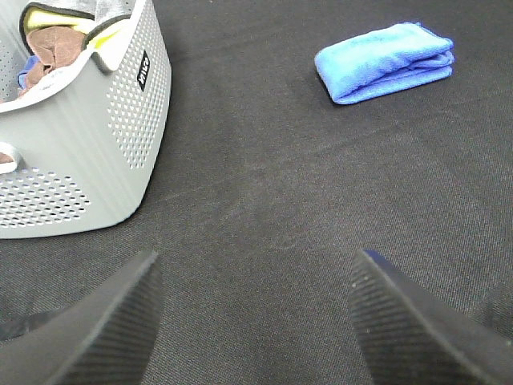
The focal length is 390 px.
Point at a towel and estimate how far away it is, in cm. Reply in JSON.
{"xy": [385, 62], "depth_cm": 51.2}
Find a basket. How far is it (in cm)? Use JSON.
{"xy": [103, 152], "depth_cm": 38.7}
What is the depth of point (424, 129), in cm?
49.7
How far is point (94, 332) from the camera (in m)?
0.07
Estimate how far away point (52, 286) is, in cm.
41.7
